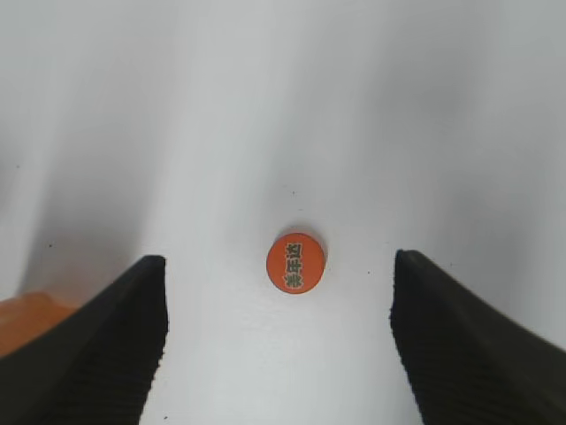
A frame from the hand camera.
The sideways correction needed to align the end effector with the orange cap @ (295, 258) is 0.008 m to the right.
The fingertips would come level with the orange cap @ (295, 258) after a forward move of 0.072 m.
